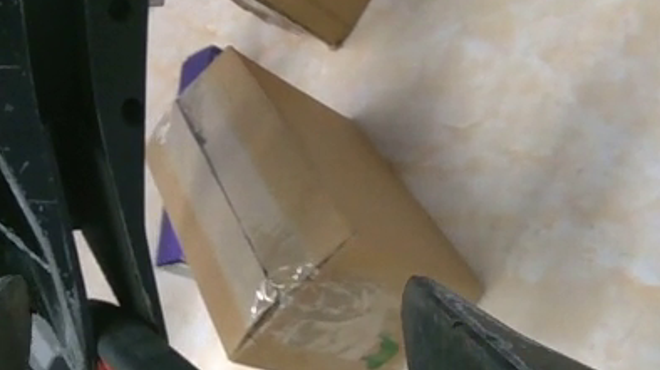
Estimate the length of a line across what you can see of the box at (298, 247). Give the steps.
Actual size ≈ 20.8 cm
Edges: (177, 102), (400, 369)
Size in pixels = sqrt((400 - 177)^2 + (369 - 102)^2) = 348 px
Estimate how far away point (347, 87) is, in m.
0.535
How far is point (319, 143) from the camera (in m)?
0.403
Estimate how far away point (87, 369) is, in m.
0.209
